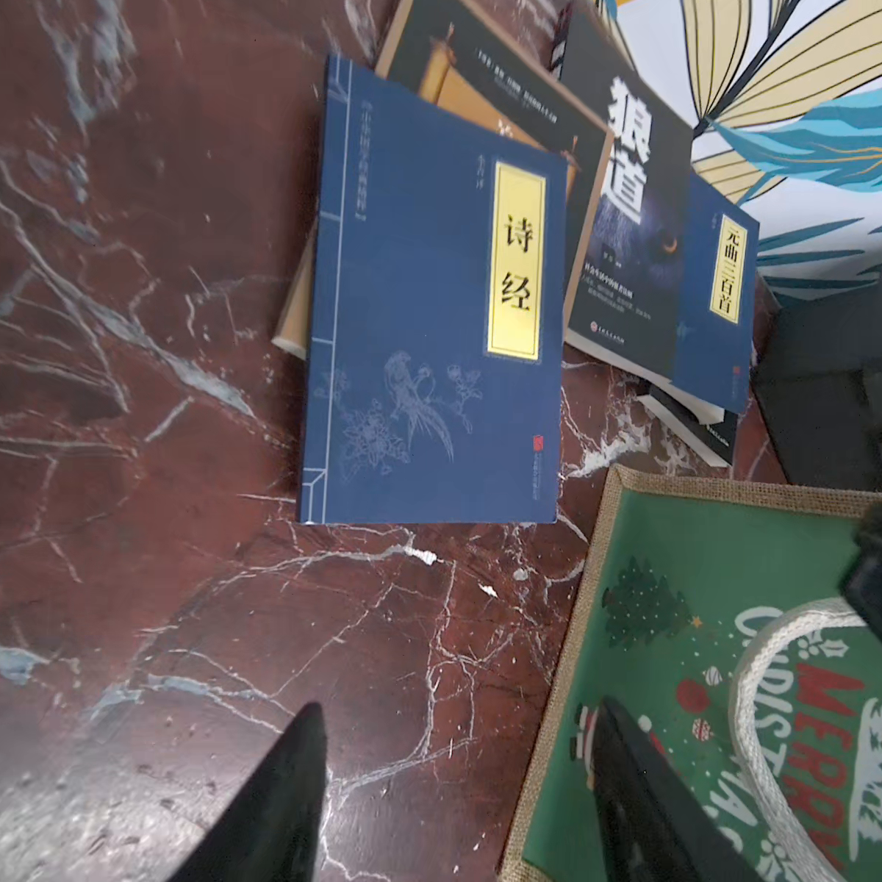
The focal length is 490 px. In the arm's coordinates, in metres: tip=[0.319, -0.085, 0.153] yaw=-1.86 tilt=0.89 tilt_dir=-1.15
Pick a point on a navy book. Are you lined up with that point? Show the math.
Navy book: at (439, 262)
Going straight down, the gripper lands at: (222, 594)
Gap right in the picture ≈ 0.084 m
Gap up in the picture ≈ 0.138 m
Picture right, in the arm's axes = (cos(yaw), sin(yaw)) = (cos(-1.86), sin(-1.86)) = (-0.285, -0.958)
Picture up, in the arm's axes = (-sin(yaw), cos(yaw)) = (0.958, -0.285)
Move = gap right * picture right + gap up * picture up = 0.084 * (-0.285, -0.958) + 0.138 * (0.958, -0.285) = (0.108, -0.120) m
Target = tip + move = (0.319, -0.085) + (0.108, -0.120) = (0.427, -0.205) m
Length of the move = sqrt(0.108^2 + (-0.120)^2) = 0.161 m
Lined up (within 0.02 m)? 0.161 >= 0.02, so no
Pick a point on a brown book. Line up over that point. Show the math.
Brown book: at (448, 53)
Going straight down, the gripper lands at: (222, 594)
Gap right in the picture ≈ 0.100 m
Gap up in the picture ≈ 0.251 m
Picture right, in the arm's axes = (cos(yaw), sin(yaw)) = (cos(-1.86), sin(-1.86)) = (-0.285, -0.958)
Picture up, in the arm's axes = (-sin(yaw), cos(yaw)) = (0.958, -0.285)
Move = gap right * picture right + gap up * picture up = 0.100 * (-0.285, -0.958) + 0.251 * (0.958, -0.285) = (0.212, -0.167) m
Target = tip + move = (0.319, -0.085) + (0.212, -0.167) = (0.531, -0.252) m
Length of the move = sqrt(0.212^2 + (-0.167)^2) = 0.270 m
Already lined up (within 0.02 m)? 0.270 >= 0.02, so no
